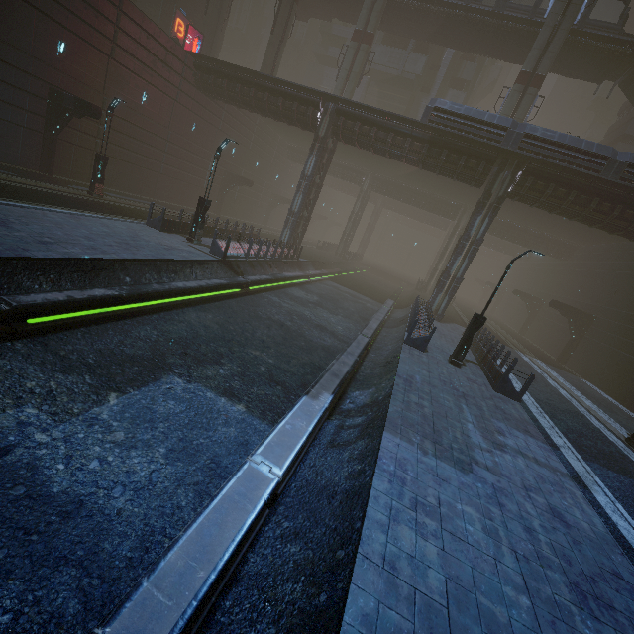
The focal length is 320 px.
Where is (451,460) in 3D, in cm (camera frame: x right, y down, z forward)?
(292, 312, 690)

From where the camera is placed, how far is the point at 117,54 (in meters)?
21.2

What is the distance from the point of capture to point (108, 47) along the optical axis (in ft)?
67.5

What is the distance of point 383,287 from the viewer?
4144 centimetres

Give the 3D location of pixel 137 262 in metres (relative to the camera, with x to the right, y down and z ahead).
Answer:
(-6.58, -2.01, 11.60)

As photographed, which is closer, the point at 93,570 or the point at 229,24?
the point at 93,570

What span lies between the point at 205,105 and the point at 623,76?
40499mm

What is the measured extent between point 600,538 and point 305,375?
769 cm

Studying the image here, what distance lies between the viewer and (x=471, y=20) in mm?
30922

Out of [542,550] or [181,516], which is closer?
[181,516]

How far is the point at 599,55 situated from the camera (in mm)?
28781

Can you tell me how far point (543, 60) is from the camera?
2780cm

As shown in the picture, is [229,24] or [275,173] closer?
[275,173]

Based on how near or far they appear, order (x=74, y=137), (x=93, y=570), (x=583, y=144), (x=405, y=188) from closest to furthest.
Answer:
(x=93, y=570), (x=583, y=144), (x=74, y=137), (x=405, y=188)

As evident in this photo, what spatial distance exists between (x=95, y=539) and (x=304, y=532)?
284cm

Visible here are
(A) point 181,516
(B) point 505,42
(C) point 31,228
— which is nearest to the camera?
(A) point 181,516

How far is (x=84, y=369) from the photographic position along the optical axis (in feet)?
22.5

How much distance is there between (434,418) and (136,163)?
2911cm

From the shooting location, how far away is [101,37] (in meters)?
20.0

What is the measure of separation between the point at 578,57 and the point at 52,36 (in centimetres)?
4235

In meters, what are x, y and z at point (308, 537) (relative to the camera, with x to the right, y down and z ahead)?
(-0.13, 3.37, 4.84)

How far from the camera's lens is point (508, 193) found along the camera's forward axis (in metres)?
22.3

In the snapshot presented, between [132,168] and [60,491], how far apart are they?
1116 inches
